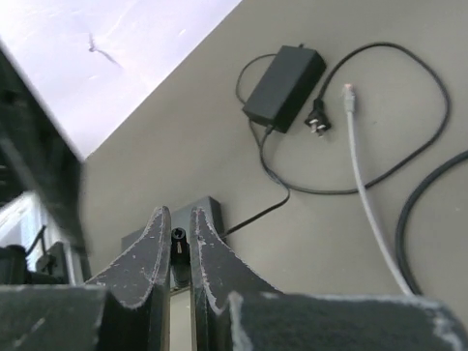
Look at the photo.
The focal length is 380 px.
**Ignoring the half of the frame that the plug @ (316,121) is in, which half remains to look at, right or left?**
left

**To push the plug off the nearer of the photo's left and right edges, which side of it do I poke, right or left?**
left

